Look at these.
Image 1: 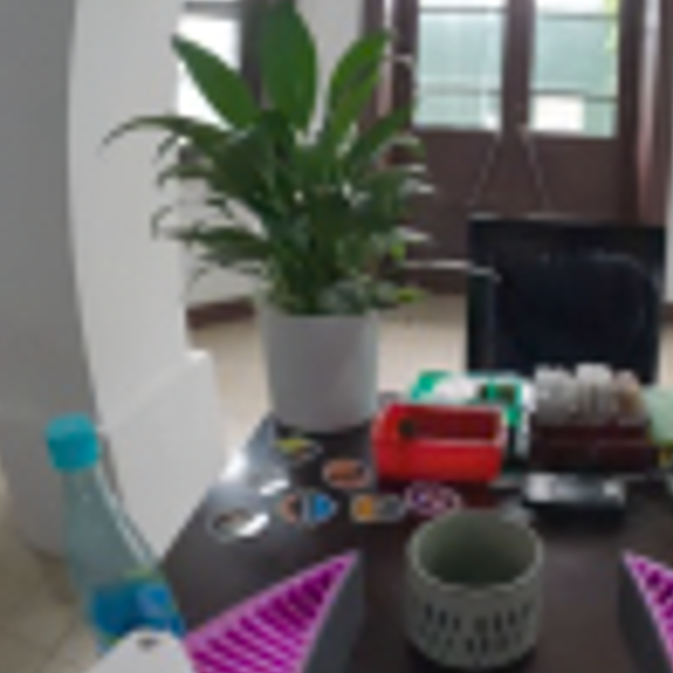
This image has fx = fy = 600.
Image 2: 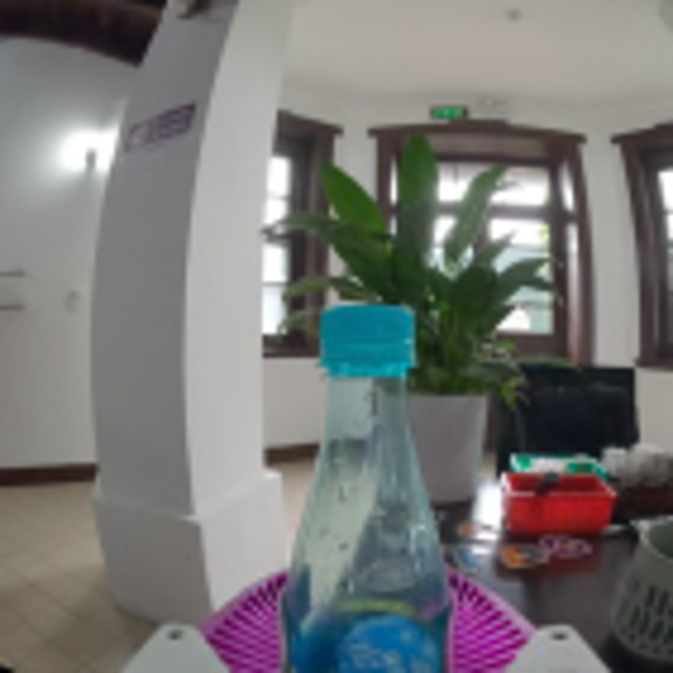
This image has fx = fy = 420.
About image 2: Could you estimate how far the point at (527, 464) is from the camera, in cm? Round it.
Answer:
About 55 cm.
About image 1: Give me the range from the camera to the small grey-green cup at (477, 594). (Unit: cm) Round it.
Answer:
About 35 cm.
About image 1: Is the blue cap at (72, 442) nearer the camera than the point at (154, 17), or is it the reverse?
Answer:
The blue cap at (72, 442).
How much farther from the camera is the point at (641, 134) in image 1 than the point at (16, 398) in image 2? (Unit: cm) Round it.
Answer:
72 cm.
